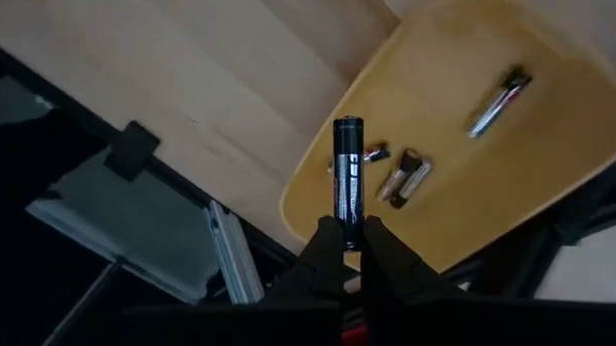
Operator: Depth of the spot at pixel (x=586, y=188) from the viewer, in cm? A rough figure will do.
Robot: 15 cm.
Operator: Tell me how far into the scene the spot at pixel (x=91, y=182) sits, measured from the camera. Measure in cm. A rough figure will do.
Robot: 29 cm.
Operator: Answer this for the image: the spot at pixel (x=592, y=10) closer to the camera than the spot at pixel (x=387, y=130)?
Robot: Yes.
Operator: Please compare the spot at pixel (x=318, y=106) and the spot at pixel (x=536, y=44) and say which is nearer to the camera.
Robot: The spot at pixel (x=536, y=44).
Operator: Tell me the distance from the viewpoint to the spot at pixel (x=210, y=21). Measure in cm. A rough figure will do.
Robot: 19 cm.
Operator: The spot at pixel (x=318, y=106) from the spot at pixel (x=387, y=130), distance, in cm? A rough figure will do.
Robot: 5 cm.
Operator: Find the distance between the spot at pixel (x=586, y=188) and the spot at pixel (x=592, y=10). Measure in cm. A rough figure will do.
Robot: 8 cm.
